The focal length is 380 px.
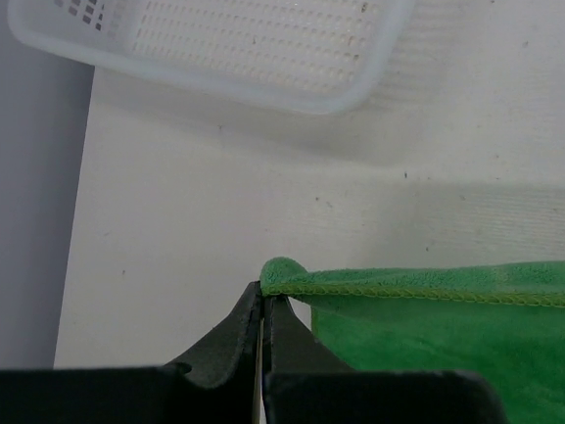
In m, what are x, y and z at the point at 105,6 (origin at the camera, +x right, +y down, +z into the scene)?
(-0.189, -0.219, 0.412)

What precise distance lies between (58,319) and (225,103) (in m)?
0.313

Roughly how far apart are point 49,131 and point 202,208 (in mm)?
217

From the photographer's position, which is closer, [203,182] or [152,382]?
[152,382]

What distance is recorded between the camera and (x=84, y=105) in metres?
0.458

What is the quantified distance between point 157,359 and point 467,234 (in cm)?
31.2

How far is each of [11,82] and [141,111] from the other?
133mm

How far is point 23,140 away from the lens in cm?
41.6

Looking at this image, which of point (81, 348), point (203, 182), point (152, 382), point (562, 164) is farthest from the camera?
point (81, 348)

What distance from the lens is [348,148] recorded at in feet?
1.100

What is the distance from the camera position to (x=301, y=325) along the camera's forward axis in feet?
0.320

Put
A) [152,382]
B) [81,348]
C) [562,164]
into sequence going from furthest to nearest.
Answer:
[81,348], [562,164], [152,382]

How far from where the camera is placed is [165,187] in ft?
1.304

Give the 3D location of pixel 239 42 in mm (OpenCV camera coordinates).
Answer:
(-43, -167, 382)

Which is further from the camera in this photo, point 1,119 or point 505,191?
point 1,119

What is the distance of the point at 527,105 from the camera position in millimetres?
290

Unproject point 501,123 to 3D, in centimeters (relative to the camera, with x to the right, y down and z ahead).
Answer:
(17.2, -6.9, 29.5)

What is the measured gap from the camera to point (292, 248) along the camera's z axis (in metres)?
0.343

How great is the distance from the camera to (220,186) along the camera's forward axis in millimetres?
375

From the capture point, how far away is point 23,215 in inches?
16.59

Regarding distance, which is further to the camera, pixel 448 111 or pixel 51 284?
pixel 51 284

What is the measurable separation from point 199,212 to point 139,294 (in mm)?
108

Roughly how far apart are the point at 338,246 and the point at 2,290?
0.358m
